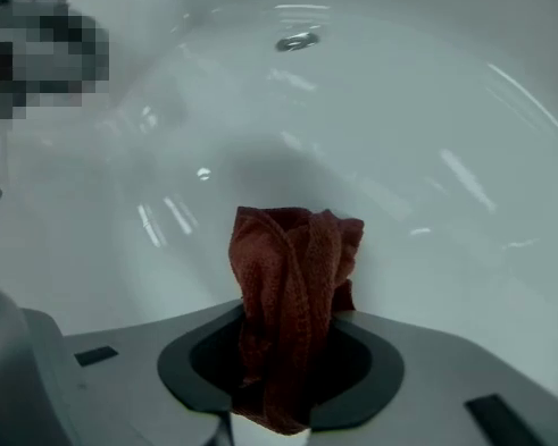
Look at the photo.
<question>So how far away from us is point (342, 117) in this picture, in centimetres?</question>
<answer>Maybe 11.9cm.</answer>
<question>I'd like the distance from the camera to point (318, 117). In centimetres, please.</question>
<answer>I'd say 12.7cm.</answer>
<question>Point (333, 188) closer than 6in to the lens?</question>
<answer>Yes</answer>
